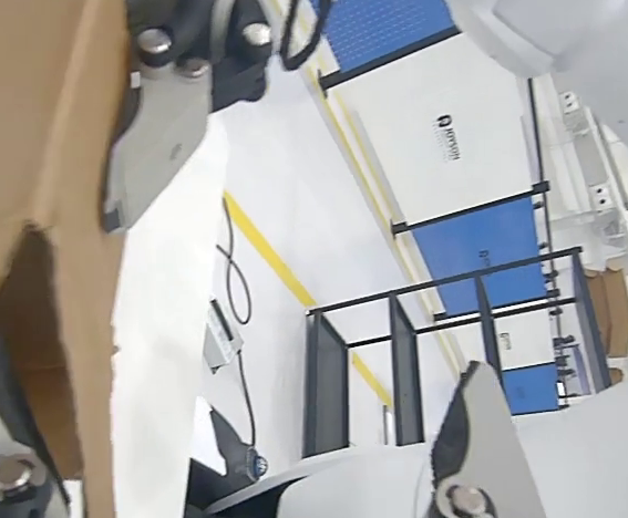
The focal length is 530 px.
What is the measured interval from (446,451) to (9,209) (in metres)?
0.092

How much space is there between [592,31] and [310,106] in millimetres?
2922

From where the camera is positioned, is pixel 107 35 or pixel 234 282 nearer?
pixel 107 35

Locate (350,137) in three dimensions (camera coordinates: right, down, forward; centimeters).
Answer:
(23.1, -78.4, 374.4)

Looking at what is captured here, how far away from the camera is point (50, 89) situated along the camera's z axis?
0.101 metres

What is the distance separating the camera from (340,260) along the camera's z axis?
3.009 meters

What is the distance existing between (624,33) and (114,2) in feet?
1.274

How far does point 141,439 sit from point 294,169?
239.3 centimetres

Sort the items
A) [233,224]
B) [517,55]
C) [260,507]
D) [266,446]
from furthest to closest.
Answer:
[233,224] → [266,446] → [260,507] → [517,55]

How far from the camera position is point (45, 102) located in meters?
0.099

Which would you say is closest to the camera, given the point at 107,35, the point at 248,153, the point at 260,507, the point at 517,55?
the point at 107,35

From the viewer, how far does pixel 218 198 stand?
634 mm

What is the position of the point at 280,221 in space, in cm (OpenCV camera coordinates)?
(-14.8, -15.9, 239.6)

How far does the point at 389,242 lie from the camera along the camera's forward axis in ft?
13.356

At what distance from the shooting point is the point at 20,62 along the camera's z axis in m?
0.110

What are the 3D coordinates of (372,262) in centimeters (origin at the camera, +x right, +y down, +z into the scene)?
(37.6, 3.2, 356.8)

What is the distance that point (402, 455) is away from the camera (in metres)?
0.544

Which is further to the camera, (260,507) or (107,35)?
(260,507)

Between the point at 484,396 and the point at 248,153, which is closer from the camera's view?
the point at 484,396

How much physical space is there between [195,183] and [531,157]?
365.8cm

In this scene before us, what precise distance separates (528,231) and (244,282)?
2.833m

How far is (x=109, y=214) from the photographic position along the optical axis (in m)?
0.130

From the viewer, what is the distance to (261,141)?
2451 mm
